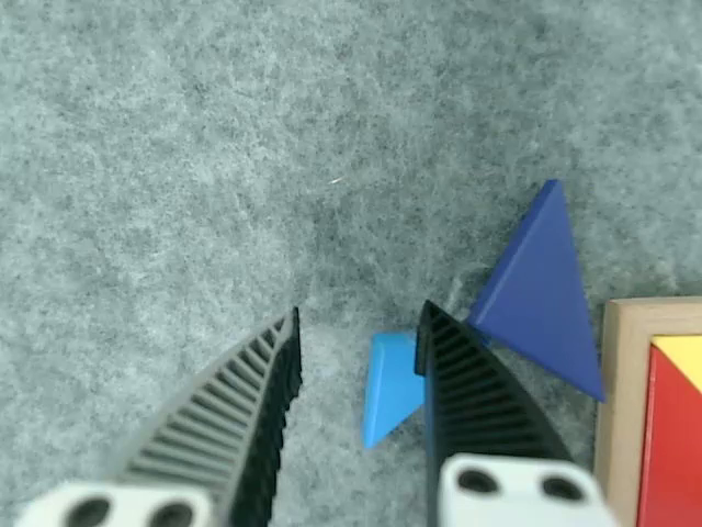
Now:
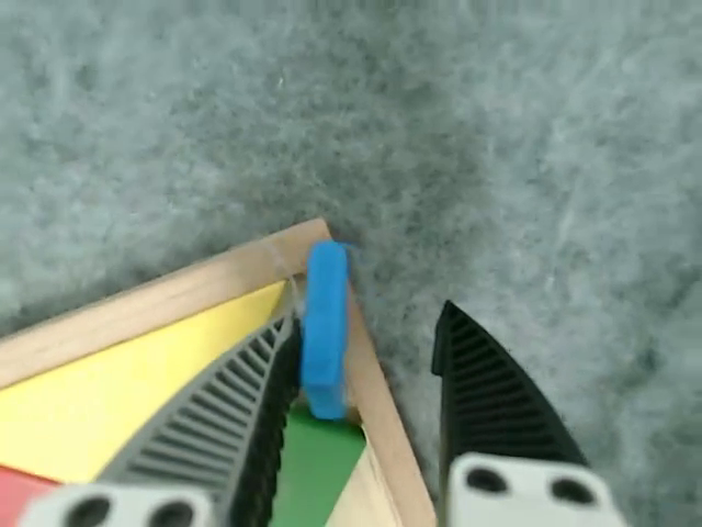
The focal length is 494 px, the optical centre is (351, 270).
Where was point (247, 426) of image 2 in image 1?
on the gripper
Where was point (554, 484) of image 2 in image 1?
on the gripper
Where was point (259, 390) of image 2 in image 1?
on the gripper
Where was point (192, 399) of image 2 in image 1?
on the gripper
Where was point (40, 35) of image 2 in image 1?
out of view
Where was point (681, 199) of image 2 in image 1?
out of view
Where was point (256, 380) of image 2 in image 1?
on the gripper
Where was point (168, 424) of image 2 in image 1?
on the gripper
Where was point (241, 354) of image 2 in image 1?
on the gripper
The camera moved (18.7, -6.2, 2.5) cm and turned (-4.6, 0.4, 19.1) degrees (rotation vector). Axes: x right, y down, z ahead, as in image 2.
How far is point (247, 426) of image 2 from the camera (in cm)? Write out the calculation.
In image 1: it moves with the camera, so can't triangulate
Depth by eye ≈ 8.9 cm
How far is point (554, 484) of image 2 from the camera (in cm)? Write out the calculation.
In image 1: it moves with the camera, so can't triangulate
Depth by eye ≈ 7.5 cm
